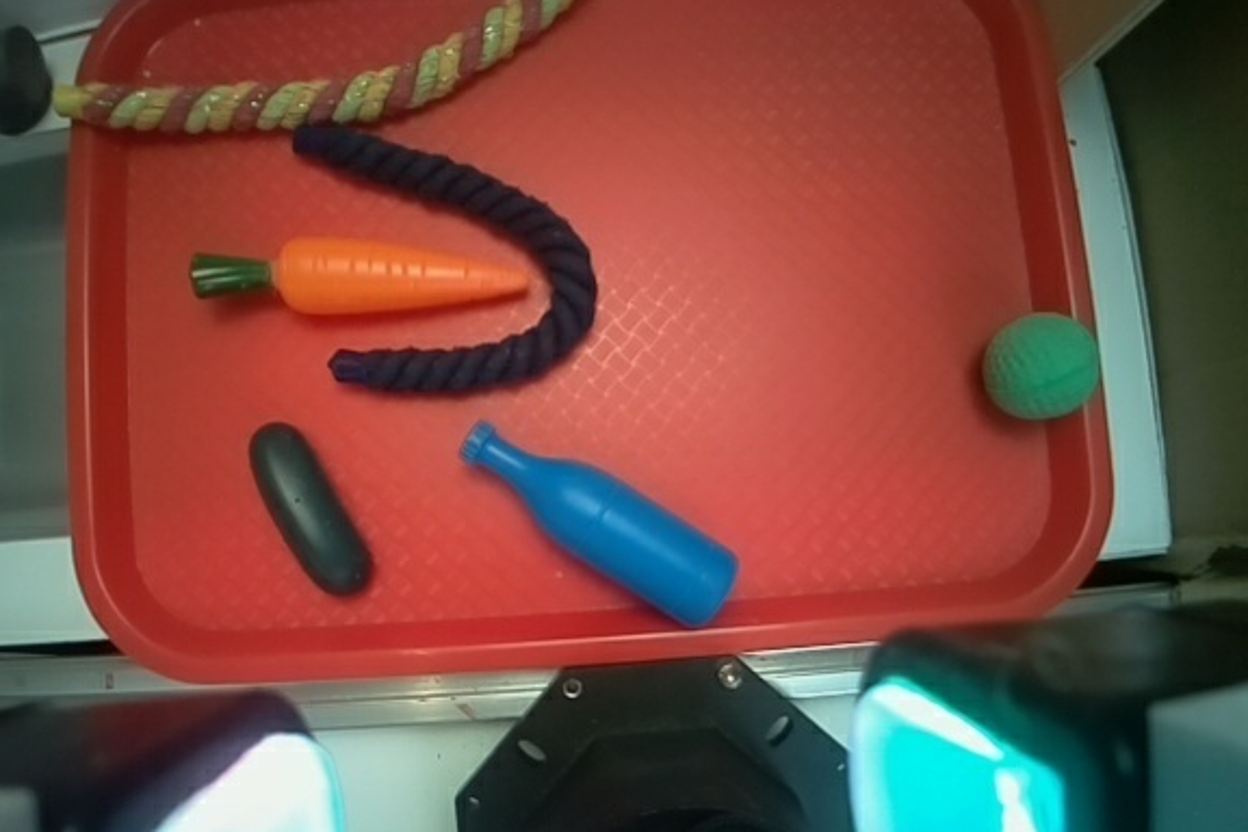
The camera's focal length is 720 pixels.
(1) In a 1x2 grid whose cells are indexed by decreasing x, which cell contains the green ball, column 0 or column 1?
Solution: Column 0
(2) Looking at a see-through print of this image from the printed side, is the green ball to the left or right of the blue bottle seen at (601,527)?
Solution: Right
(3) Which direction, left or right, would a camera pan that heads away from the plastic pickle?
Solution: Right
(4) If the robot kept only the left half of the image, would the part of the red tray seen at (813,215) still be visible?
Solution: No
